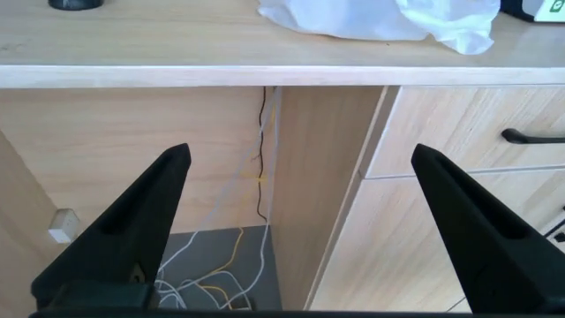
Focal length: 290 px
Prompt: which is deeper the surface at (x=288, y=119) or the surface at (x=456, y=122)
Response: the surface at (x=288, y=119)

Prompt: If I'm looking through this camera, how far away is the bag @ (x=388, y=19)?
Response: approx. 12.6 inches

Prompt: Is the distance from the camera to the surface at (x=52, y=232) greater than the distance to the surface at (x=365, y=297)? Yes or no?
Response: yes

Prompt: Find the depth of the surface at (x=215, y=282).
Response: approx. 42.5 inches

